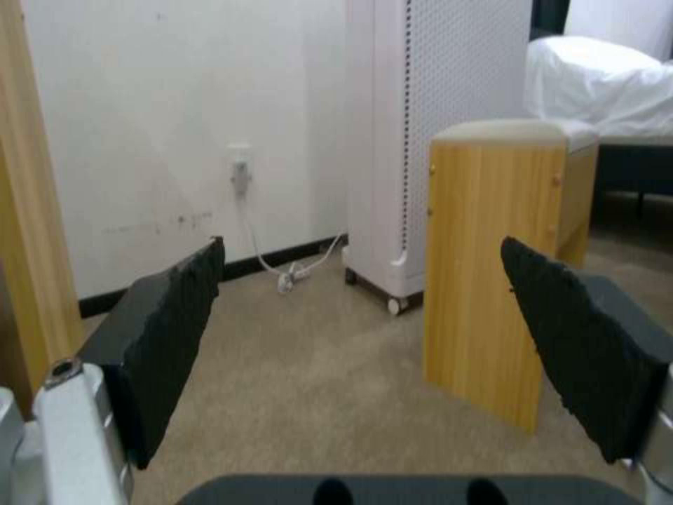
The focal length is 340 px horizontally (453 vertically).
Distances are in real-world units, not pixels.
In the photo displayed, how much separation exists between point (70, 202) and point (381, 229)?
94.3 centimetres

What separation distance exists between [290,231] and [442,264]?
845mm

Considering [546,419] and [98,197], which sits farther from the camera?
[98,197]

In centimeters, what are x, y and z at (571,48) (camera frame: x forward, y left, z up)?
(174.1, -121.0, 80.6)

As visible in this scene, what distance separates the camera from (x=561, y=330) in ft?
0.305

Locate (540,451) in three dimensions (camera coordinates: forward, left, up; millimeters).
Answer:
(611, -366, -267)

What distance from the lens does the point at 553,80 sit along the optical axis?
1.745 meters

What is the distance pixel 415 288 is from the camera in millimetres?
1030

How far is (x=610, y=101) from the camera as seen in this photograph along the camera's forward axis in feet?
5.023

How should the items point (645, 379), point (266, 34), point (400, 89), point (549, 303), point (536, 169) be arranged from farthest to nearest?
point (266, 34)
point (400, 89)
point (536, 169)
point (549, 303)
point (645, 379)

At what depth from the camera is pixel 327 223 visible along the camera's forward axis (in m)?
1.536

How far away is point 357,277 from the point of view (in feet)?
4.125

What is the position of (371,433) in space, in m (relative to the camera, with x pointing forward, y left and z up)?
(0.657, -0.063, -0.260)

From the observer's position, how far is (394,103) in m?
0.916

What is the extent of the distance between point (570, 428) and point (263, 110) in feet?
3.879

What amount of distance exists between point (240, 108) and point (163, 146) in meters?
0.285

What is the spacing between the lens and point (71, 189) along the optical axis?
101.2 cm

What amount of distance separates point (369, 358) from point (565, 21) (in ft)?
8.128

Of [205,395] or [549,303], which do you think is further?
[205,395]

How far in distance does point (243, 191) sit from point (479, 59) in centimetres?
87.0

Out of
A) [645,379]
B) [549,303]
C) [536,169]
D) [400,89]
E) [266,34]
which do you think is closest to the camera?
[645,379]

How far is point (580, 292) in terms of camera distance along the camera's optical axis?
0.286 feet

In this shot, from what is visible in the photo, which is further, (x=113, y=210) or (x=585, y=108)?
(x=585, y=108)
